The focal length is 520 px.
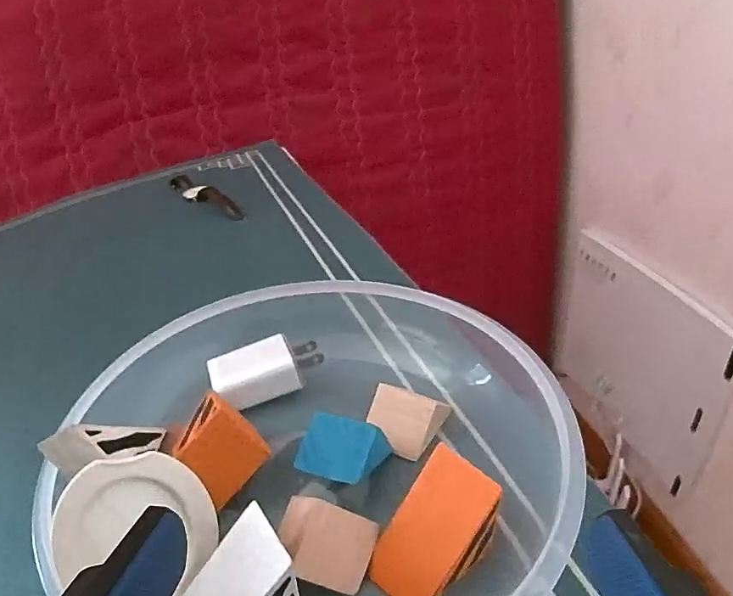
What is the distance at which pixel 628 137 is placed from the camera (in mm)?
745

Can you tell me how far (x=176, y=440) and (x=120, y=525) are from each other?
0.196 feet

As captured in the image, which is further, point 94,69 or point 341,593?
point 94,69

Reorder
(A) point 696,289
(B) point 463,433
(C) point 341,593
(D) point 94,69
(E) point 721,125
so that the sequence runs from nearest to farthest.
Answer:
(C) point 341,593 → (B) point 463,433 → (E) point 721,125 → (D) point 94,69 → (A) point 696,289

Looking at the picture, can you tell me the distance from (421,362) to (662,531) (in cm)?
83.5

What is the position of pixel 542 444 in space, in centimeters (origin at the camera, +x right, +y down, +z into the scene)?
(7.2, 5.9, 20.1)

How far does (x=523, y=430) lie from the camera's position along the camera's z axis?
0.218 m

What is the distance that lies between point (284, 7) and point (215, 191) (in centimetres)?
33.3

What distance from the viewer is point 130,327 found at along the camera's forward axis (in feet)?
1.134

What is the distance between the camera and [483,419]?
240 millimetres

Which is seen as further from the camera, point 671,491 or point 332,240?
point 671,491

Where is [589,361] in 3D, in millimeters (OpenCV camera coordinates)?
(441, 117, 969)

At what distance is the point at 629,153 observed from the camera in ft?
2.471

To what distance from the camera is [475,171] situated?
0.856 metres

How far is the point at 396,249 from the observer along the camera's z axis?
873 millimetres

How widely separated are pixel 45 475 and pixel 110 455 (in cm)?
4.0

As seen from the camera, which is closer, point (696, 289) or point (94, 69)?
point (94, 69)

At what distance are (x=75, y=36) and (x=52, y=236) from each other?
29.3cm

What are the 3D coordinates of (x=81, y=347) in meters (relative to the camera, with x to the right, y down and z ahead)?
(-0.202, 0.030, 0.332)

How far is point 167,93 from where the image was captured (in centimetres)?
65.8

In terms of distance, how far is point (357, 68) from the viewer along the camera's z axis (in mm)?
723

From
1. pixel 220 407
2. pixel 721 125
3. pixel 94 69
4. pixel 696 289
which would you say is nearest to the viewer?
pixel 220 407

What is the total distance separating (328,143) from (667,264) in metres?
0.552
